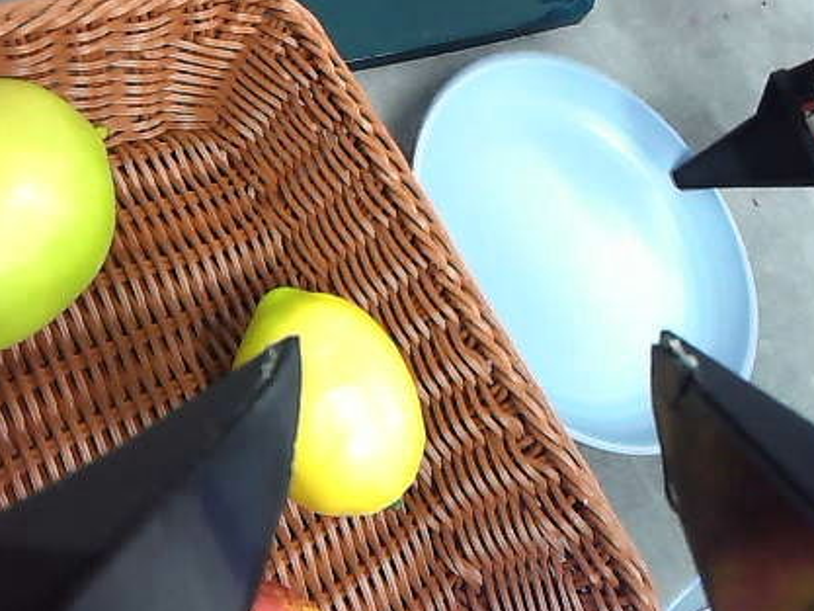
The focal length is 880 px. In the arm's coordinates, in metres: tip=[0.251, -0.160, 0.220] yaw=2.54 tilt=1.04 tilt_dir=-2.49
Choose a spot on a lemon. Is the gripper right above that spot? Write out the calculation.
Lemon: pixel (338, 399)
Where the gripper would land: (173, 596)
Offset right in the image ≈ 0.026 m
Offset up in the image ≈ 0.048 m
Image right, in the arm's axes = (cos(yaw), sin(yaw)) = (cos(2.54), sin(2.54)) = (-0.824, 0.566)
Image up, in the arm's axes = (-sin(yaw), cos(yaw)) = (-0.566, -0.824)
Move = offset right × image right + offset up × image up = 0.026 × (-0.824, 0.566) + 0.048 × (-0.566, -0.824) = (-0.049, -0.025) m
Target = tip + move = (0.251, -0.160) + (-0.049, -0.025) = (0.202, -0.185) m
Length of the move = √((-0.049)² + (-0.025)²) = 0.055 m
Lined up (within 0.02 m)? 0.055 ≥ 0.02, so no
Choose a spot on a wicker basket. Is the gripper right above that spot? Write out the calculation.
Wicker basket: pixel (133, 301)
Where the gripper would land: (173, 596)
Offset right in the image ≈ -0.035 m
Offset up in the image ≈ 0.091 m
Image right, in the arm's axes = (cos(yaw), sin(yaw)) = (cos(2.54), sin(2.54)) = (-0.824, 0.566)
Image up, in the arm's axes = (-sin(yaw), cos(yaw)) = (-0.566, -0.824)
Move = offset right × image right + offset up × image up = -0.035 × (-0.824, 0.566) + 0.091 × (-0.566, -0.824) = (-0.023, -0.095) m
Target = tip + move = (0.251, -0.160) + (-0.023, -0.095) = (0.228, -0.255) m
Length of the move = √((-0.023)² + (-0.095)²) = 0.098 m
Lined up (within 0.02 m)? 0.098 ≥ 0.02, so no
